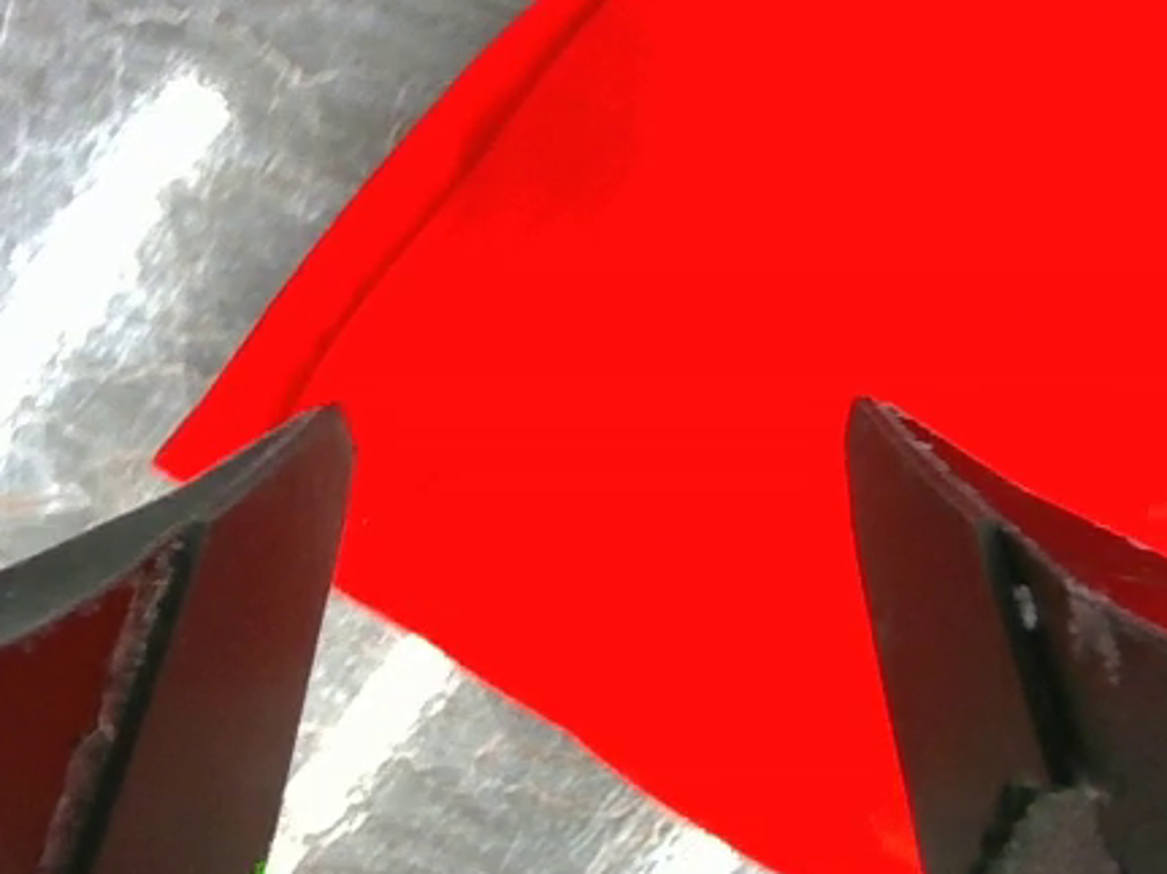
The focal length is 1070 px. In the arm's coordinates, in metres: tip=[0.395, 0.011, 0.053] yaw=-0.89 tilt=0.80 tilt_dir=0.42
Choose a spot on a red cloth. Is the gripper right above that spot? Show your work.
Red cloth: at (997, 79)
Spot straight below the gripper: (538, 381)
Error right in the picture ~ 0.088 m
Error up in the picture ~ 0.053 m
Picture right, in the arm's axes = (cos(yaw), sin(yaw)) = (cos(-0.89), sin(-0.89)) = (0.629, -0.777)
Picture up, in the arm's axes = (-sin(yaw), cos(yaw)) = (0.777, 0.629)
Move = error right * picture right + error up * picture up = 0.088 * (0.629, -0.777) + 0.053 * (0.777, 0.629) = (0.097, -0.035) m
New position = tip + move = (0.395, 0.011) + (0.097, -0.035) = (0.492, -0.024) m
Distance to move = sqrt(0.097**2 + (-0.035)**2) = 0.103 m
Lined up (within 0.02 m)? 0.103 >= 0.02, so no
